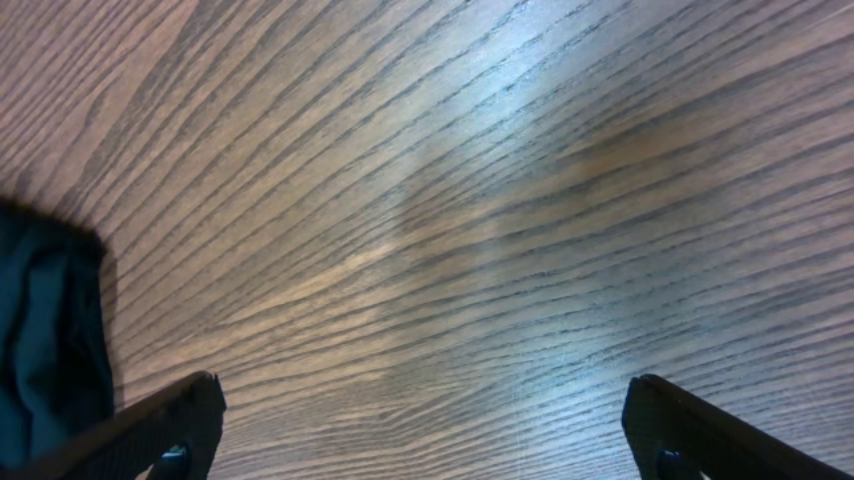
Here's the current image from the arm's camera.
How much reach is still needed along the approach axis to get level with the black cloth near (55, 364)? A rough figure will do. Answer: 12 cm
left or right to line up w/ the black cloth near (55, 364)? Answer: left
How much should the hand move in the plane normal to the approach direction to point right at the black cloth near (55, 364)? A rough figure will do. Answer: left 21 cm and down 10 cm
